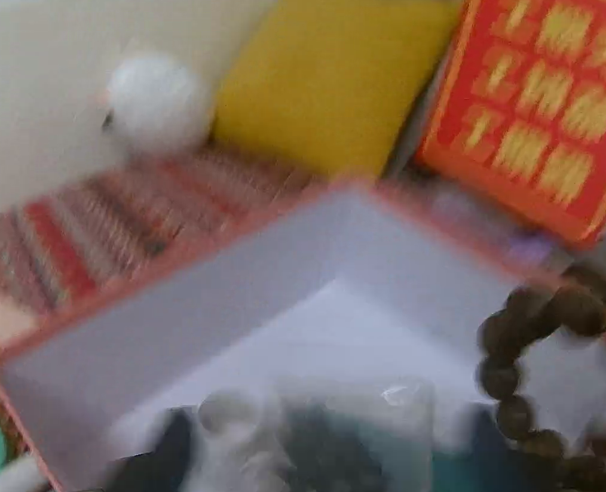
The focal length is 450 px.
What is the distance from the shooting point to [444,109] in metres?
0.63

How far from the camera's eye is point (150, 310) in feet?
0.96

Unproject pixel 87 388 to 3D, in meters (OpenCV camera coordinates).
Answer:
(-0.153, 0.096, 0.275)

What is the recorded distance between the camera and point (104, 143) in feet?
2.27

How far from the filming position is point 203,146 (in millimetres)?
740

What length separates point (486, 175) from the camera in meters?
0.61

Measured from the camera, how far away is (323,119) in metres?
0.65

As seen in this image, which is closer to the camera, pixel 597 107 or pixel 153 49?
pixel 597 107

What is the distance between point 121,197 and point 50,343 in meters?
0.39

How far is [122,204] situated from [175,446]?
21.35 inches

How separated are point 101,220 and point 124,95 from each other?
221mm

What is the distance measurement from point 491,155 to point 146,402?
543 mm

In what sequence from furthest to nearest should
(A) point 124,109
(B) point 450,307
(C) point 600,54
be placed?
(A) point 124,109
(C) point 600,54
(B) point 450,307

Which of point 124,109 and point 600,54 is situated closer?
point 600,54

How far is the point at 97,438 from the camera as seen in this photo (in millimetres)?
297

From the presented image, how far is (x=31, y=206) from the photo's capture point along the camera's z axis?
573mm

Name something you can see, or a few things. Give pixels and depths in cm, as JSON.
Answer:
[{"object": "still-bare white box", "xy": [192, 329], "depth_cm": 33.6}]

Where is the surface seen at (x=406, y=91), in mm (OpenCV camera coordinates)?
(153, -237, 637)
